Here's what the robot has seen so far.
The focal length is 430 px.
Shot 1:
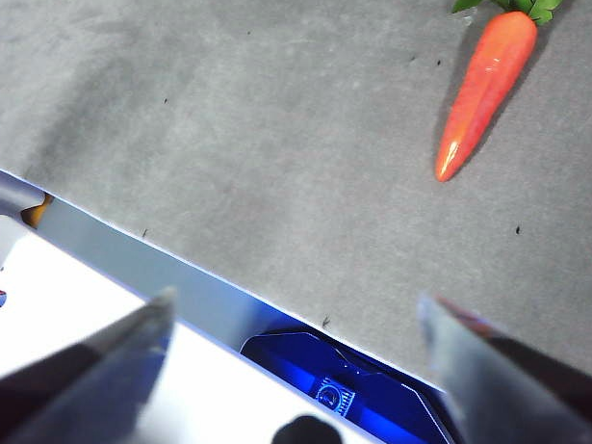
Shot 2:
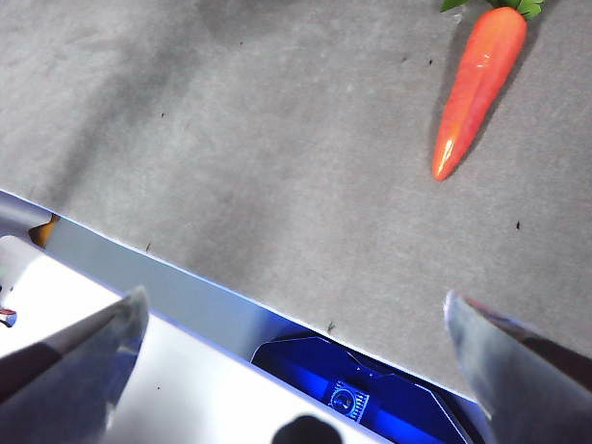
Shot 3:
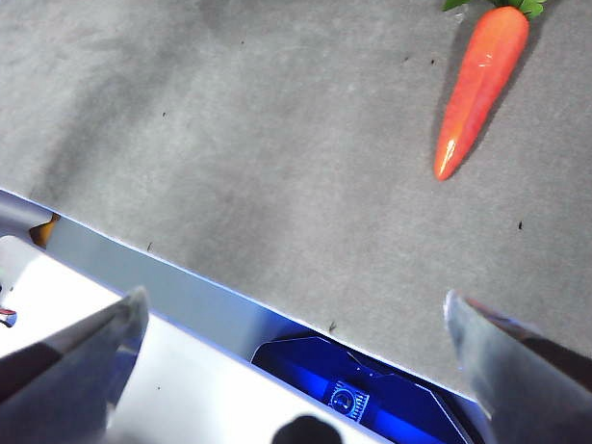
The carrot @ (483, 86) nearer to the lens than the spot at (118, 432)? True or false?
True
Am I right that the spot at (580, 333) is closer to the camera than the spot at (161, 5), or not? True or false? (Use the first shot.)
True
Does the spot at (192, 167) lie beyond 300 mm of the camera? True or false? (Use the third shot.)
True
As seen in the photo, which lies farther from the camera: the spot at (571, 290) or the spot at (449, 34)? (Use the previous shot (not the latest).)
The spot at (449, 34)
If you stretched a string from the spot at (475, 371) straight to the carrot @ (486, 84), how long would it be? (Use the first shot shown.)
About 287 mm
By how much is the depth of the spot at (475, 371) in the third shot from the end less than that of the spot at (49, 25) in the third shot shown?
554 mm
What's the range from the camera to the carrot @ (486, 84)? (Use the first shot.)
About 330 mm
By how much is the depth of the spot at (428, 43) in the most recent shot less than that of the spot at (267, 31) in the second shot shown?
83 mm
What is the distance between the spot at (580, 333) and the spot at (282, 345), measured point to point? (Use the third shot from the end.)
About 845 mm
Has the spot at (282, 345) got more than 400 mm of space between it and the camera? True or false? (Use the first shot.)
True
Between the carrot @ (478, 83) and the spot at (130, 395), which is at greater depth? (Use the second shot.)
The spot at (130, 395)
